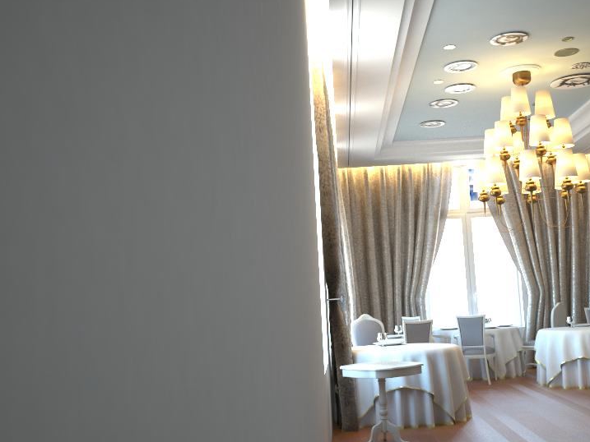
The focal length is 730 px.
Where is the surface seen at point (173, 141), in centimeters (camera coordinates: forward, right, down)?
(96, -16, -10)

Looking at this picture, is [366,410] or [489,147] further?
[489,147]

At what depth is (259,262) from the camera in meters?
1.88

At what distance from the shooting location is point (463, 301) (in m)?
20.8

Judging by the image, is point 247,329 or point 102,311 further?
point 247,329

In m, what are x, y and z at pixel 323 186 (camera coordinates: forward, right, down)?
(8.06, 0.32, -0.39)

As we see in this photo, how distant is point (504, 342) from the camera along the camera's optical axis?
40.7ft

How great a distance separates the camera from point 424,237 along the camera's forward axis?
568 inches

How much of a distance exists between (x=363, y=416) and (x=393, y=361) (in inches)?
28.3

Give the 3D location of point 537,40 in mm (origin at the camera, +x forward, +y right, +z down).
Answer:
(8449, 2830, -2105)

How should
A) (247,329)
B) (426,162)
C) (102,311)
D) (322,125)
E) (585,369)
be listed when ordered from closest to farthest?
(102,311) < (247,329) < (322,125) < (585,369) < (426,162)

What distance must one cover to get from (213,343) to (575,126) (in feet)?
40.9

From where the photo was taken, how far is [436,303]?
20822 millimetres

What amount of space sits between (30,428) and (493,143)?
31.3 feet

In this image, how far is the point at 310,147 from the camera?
19.8ft

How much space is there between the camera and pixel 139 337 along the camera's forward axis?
757mm

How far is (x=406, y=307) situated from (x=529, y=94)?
5037 mm

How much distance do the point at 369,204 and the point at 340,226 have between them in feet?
20.0

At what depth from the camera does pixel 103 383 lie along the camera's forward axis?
2.10 ft

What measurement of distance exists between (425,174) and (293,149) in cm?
1108

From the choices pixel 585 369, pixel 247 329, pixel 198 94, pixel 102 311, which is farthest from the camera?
pixel 585 369

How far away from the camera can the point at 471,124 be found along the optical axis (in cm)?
1239

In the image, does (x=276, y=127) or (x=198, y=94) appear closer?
(x=198, y=94)
